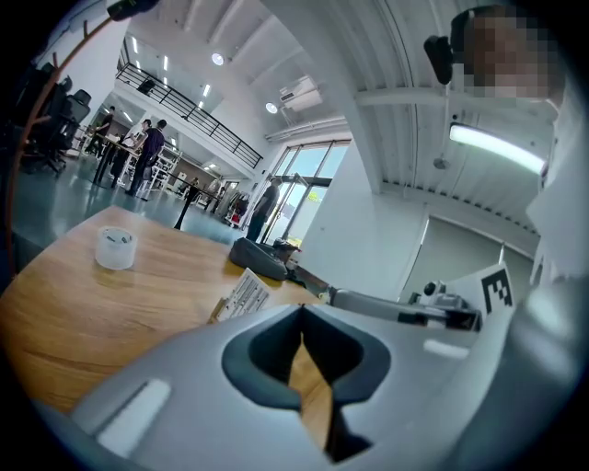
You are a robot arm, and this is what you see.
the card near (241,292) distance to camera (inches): 9.9
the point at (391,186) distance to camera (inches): 95.8
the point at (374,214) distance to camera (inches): 99.8
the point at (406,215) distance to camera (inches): 86.2
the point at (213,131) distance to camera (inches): 155.1
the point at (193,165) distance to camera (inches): 168.8
